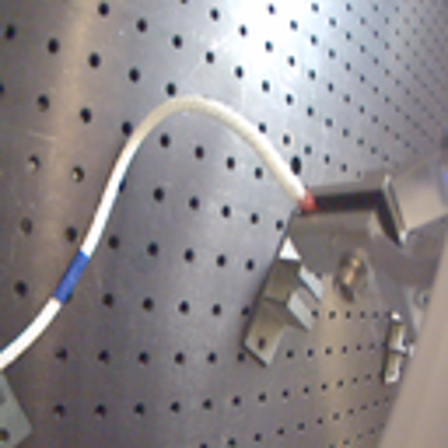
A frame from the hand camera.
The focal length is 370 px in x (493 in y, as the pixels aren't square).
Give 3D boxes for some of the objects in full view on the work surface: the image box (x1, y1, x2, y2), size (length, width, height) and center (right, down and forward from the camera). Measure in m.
- metal clip bracket: [245, 238, 322, 364]; [0.065, 0.036, 0.028]; [0.044, 0.045, 0.254] m

